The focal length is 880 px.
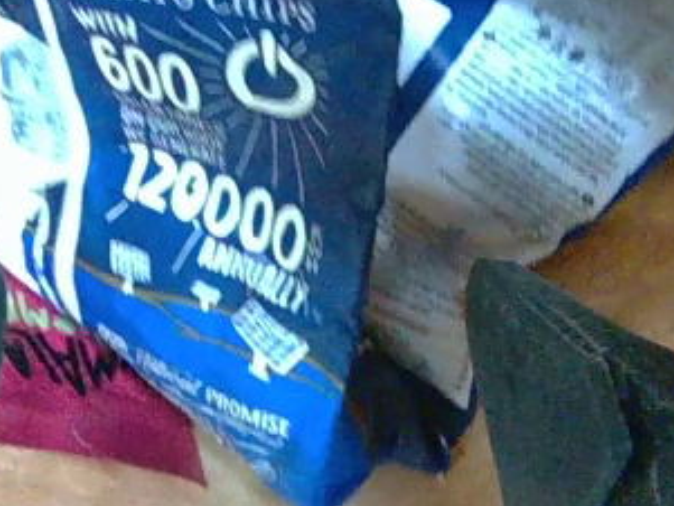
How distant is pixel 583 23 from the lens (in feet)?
0.682

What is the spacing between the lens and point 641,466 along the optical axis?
8.9 centimetres

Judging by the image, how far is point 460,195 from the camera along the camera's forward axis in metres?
0.231

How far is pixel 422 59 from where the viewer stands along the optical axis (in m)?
0.223

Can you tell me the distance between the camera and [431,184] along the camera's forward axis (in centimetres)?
23.2

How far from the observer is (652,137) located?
0.218 metres

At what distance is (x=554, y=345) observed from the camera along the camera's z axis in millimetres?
112

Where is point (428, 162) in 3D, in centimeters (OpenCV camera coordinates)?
(2.4, -2.4, 23.1)

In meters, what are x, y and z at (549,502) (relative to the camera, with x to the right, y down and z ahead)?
(0.027, 0.031, 0.116)

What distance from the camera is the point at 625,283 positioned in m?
0.237

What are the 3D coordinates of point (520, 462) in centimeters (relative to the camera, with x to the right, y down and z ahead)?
(2.5, 2.9, 12.8)

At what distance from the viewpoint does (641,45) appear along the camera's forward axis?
0.678 ft
